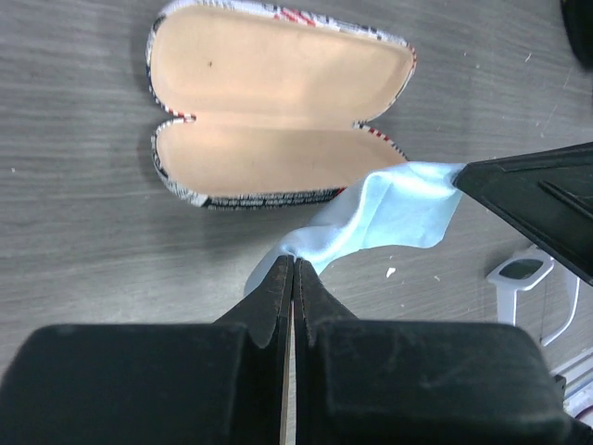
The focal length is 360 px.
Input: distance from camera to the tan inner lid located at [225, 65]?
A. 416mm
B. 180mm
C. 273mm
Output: B.
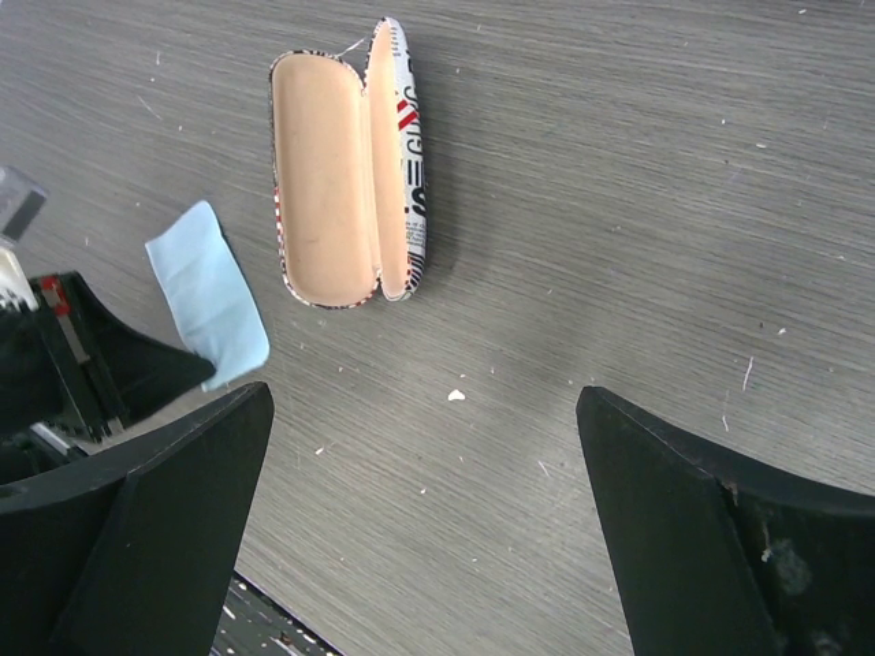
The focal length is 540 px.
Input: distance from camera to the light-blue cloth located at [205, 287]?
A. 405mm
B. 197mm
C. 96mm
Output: A.
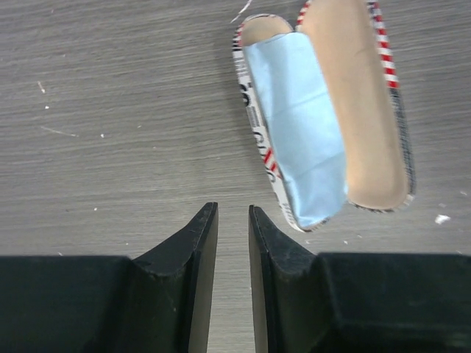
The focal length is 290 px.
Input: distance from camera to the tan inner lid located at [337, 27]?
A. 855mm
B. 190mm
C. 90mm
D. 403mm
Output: B.
